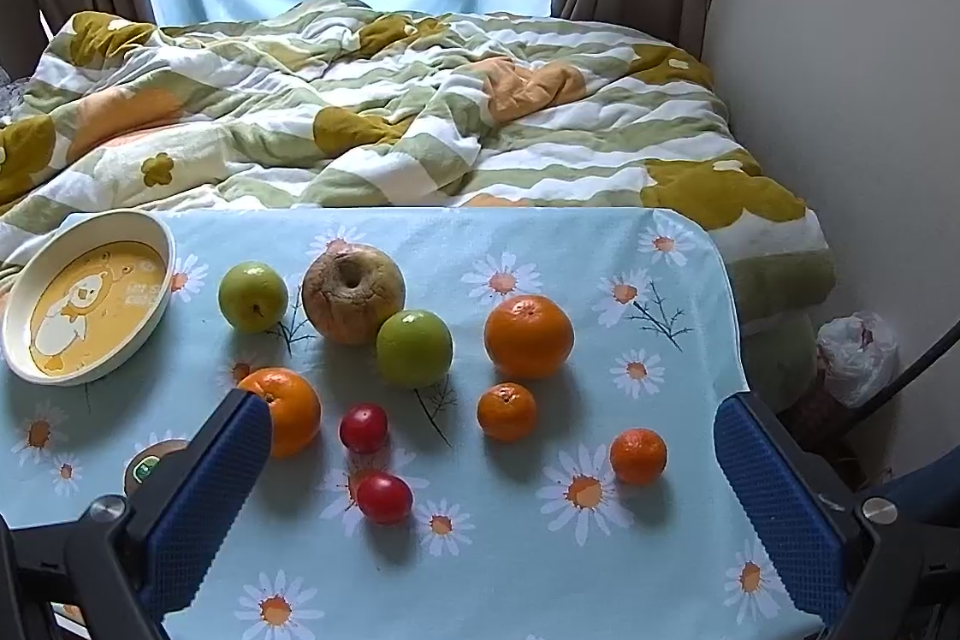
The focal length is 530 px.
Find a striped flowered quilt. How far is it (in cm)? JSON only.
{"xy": [101, 113], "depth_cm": 80.5}
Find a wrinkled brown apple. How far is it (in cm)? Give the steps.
Pixel: (352, 287)
Edge pixels: (317, 330), (384, 254)
Apparent size = √((384 − 317)² + (330 − 254)²) = 101 px
Real size ≈ 7.0 cm
Depth = focal length × real size ÷ apparent size = 530 × 7.0 ÷ 101 = 36.7 cm
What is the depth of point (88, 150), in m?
0.81
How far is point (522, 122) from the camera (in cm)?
94.9
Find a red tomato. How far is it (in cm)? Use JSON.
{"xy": [386, 500], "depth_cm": 27.1}
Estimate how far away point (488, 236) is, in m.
0.46
